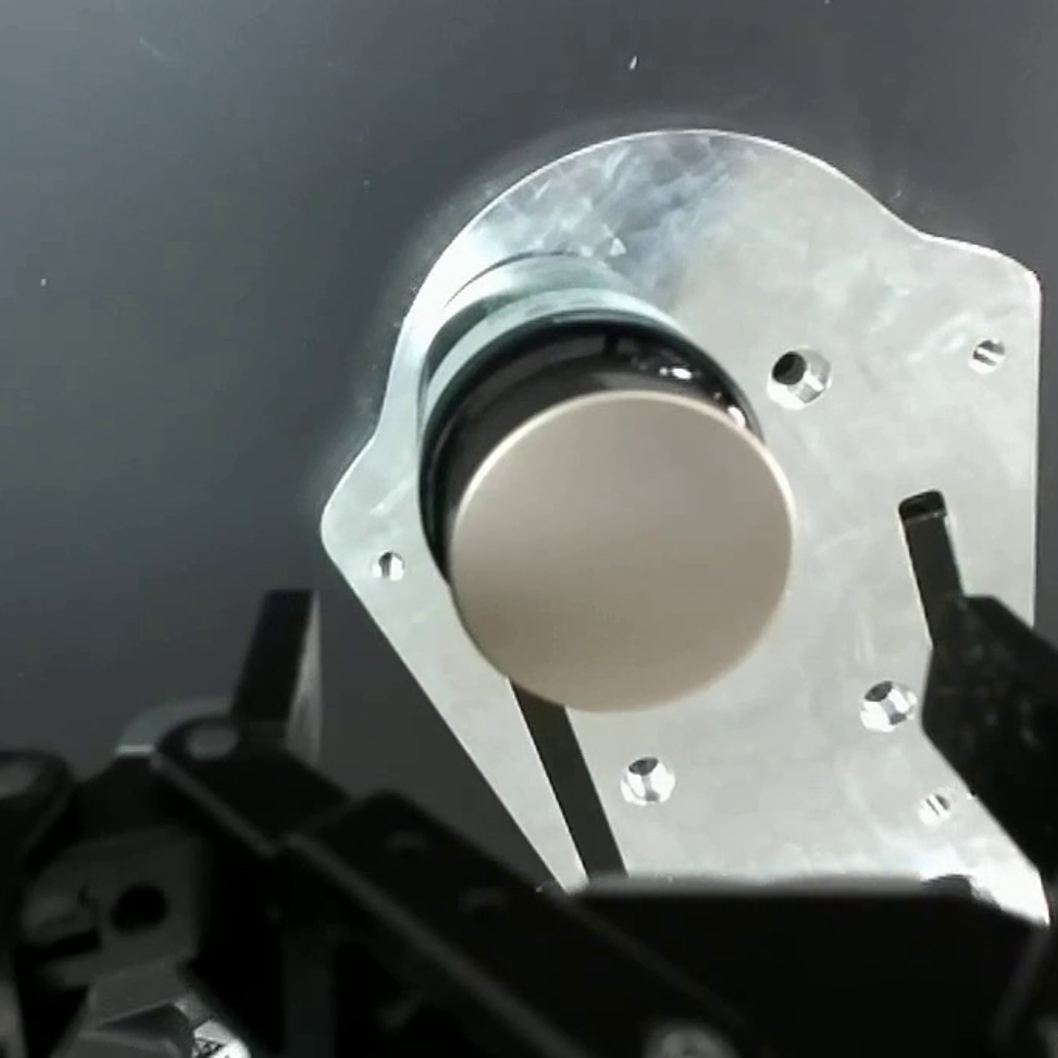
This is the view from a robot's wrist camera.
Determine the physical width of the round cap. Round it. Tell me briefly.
Looks like 2 inches.

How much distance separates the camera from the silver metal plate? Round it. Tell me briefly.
11 inches.

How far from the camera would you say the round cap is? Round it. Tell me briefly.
I'd estimate 7 inches.

